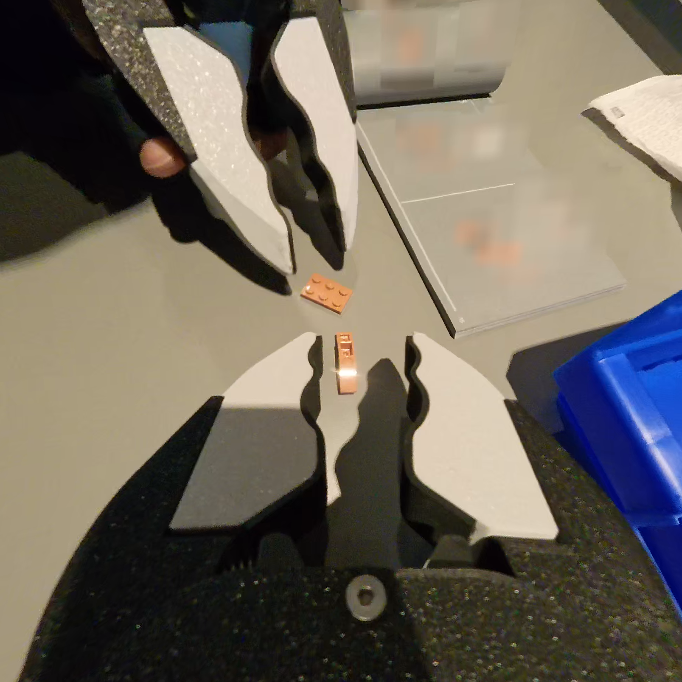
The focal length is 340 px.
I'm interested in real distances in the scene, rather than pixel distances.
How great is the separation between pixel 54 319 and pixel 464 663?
207 millimetres

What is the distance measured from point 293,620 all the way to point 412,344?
0.087 m

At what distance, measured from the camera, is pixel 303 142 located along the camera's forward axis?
0.168m

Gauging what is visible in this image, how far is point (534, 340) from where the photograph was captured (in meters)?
0.187

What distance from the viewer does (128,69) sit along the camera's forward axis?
127 mm

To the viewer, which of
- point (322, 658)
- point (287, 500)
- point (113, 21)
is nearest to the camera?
point (322, 658)

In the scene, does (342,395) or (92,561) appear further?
(342,395)

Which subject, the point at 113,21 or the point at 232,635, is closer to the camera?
the point at 232,635

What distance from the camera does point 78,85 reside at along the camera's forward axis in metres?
0.246

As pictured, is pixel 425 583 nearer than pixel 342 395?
Yes

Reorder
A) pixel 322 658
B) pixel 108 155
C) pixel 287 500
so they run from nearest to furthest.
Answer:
pixel 322 658, pixel 287 500, pixel 108 155

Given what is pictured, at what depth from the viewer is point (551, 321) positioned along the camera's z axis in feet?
0.635

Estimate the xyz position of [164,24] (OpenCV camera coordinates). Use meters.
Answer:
(-0.060, -0.109, 0.132)

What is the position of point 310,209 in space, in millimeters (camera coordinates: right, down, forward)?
(-16, -79, 217)

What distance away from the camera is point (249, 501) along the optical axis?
0.217ft

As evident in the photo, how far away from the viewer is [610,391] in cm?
12.1

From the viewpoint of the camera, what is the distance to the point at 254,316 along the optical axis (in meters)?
0.182

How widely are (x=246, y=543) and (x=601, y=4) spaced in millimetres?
605

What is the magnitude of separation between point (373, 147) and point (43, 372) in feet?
0.741

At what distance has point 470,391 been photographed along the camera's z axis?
93mm

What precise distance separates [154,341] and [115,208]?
89mm

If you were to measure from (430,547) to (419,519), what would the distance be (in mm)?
87

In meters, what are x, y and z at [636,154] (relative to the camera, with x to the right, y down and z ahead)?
(0.242, -0.150, 0.270)
